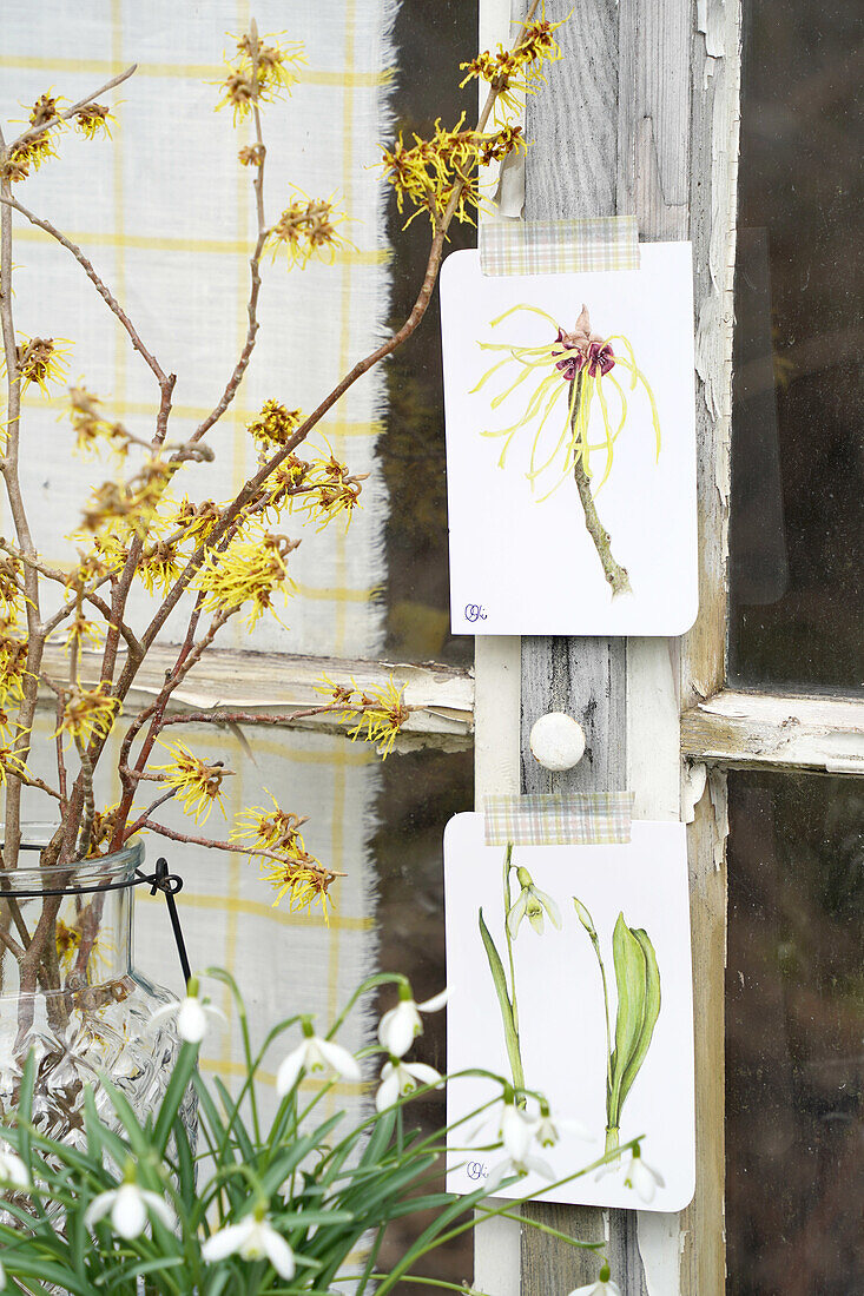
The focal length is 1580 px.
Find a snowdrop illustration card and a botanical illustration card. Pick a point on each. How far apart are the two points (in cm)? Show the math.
Snowdrop illustration card: at (568, 1020), depth ≈ 62.3 cm
Botanical illustration card: at (569, 449), depth ≈ 61.9 cm
Difference in the image plane ≈ 22.4 cm
Depth difference = 62.3 − 61.9 = 0.4 cm
Total distance = √(difference in the image plane² + depth difference²) = √(22.4² + 0.4²) = 22.4 cm
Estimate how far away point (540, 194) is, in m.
0.617
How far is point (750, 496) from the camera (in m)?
0.629
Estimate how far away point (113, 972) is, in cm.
57.7
